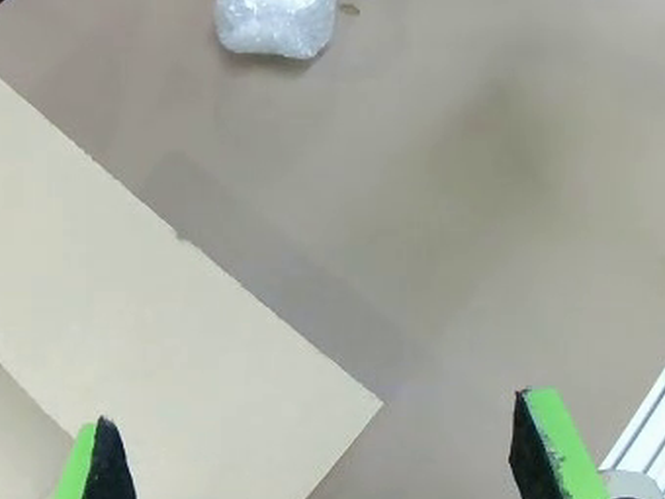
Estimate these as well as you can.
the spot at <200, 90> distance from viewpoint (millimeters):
518
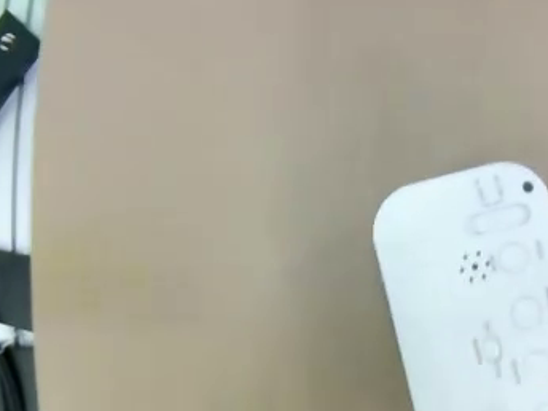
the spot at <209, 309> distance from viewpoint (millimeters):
271
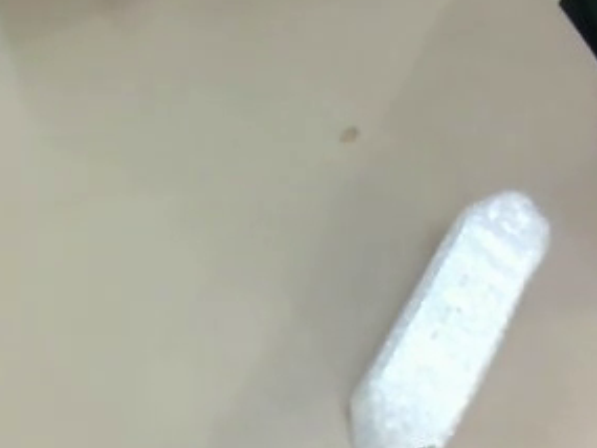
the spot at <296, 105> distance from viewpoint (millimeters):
560
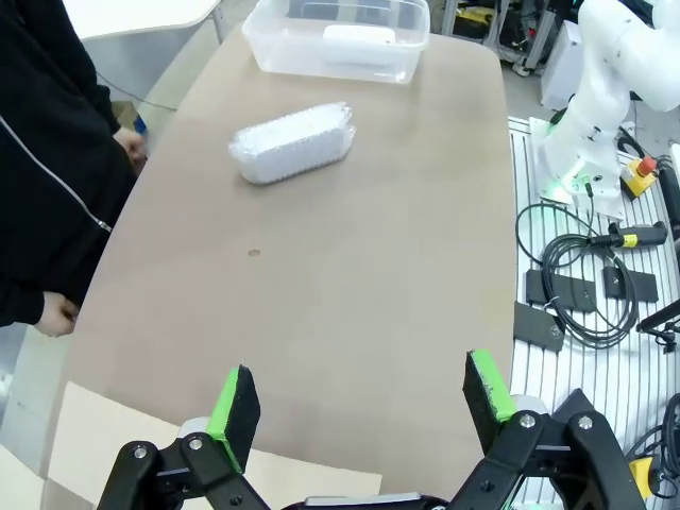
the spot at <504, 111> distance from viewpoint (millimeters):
626
